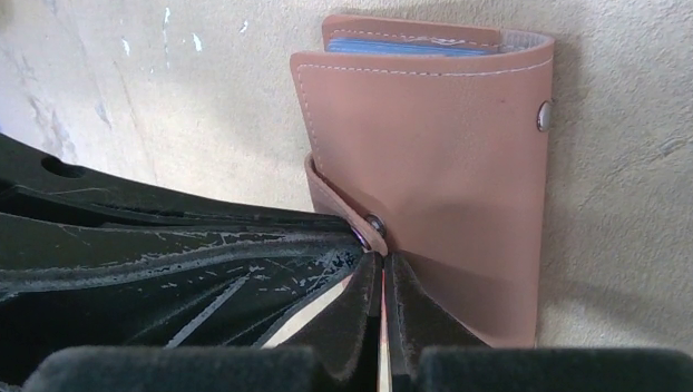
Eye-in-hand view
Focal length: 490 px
### Which of these two is further from the camera: point (348, 355), point (69, 316)?
Point (69, 316)

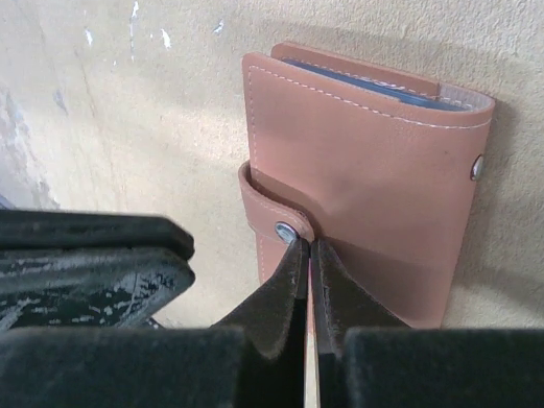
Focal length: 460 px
### Which of these two is further from the camera: point (328, 115), point (270, 233)?
Point (270, 233)

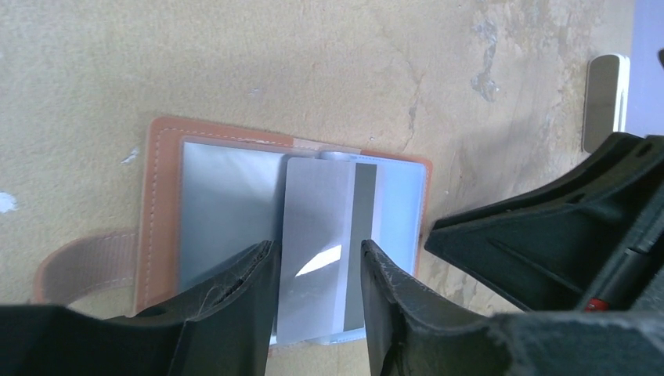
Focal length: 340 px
### Which of these two is further from the camera: point (342, 319), point (91, 63)?
Point (342, 319)

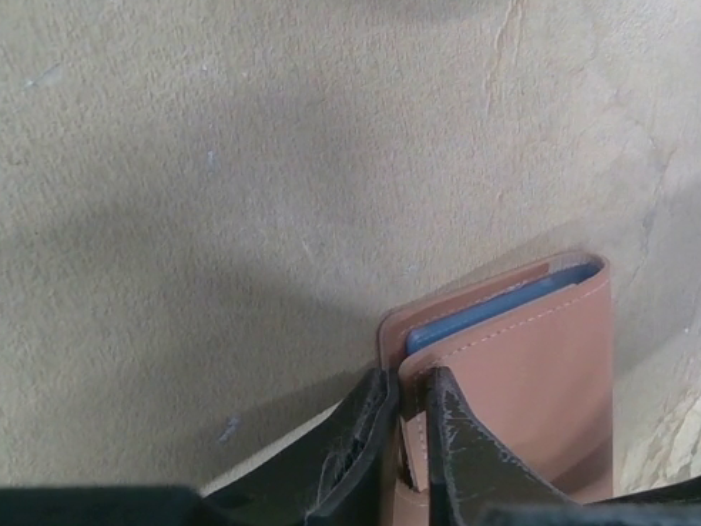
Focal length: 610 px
### Which of these two is further from the camera: point (369, 308), point (281, 473)?
Point (369, 308)

